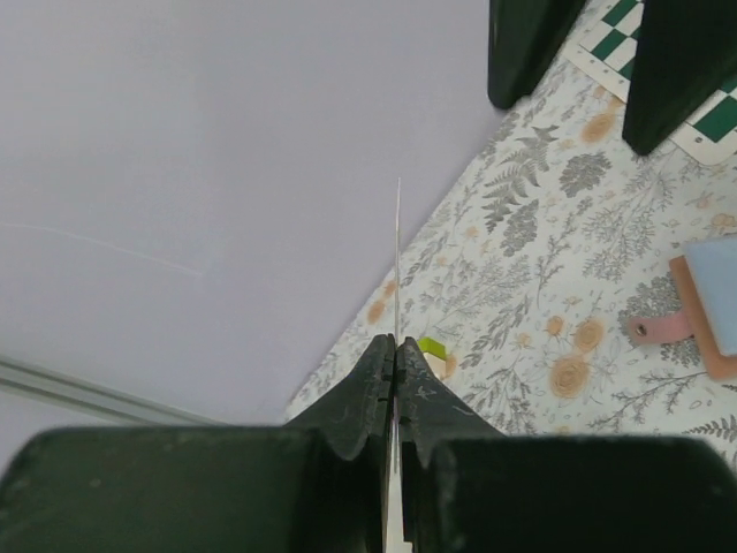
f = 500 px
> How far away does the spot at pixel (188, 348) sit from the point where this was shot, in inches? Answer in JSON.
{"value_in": 28.6}
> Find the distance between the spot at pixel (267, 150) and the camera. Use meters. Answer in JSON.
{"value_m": 0.631}
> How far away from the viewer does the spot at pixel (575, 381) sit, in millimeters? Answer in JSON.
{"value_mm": 419}
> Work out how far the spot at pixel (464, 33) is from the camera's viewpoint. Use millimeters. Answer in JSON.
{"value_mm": 632}
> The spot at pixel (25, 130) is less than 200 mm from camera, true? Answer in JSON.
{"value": false}
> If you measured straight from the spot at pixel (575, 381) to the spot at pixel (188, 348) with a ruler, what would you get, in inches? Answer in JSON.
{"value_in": 21.1}
